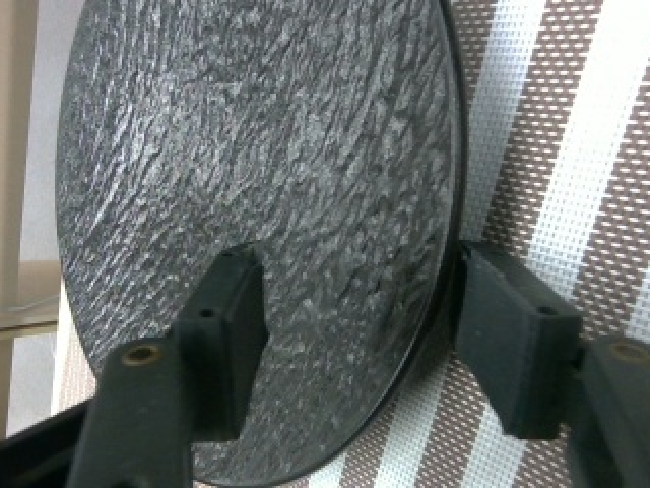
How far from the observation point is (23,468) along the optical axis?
58 millimetres

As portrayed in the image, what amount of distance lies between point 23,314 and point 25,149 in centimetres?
54.8

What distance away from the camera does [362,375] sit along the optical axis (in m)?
0.114

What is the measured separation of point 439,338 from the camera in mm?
120

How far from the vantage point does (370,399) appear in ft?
0.363

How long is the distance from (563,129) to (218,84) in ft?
0.383

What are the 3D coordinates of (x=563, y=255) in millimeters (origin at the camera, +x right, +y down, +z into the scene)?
(54, 3, 99)

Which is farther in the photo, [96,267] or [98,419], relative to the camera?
[96,267]

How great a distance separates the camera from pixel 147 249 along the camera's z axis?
0.618 feet

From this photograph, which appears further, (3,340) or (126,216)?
(3,340)

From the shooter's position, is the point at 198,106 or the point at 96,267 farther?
the point at 96,267

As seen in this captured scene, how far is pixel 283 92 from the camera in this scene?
0.467 feet

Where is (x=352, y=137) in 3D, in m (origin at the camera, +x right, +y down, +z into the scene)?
(0.008, -0.030, 0.124)

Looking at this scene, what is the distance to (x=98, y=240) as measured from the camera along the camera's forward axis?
0.679ft

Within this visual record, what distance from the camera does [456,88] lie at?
0.094 meters

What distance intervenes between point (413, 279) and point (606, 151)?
50 millimetres

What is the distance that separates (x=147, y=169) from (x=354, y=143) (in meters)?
0.107
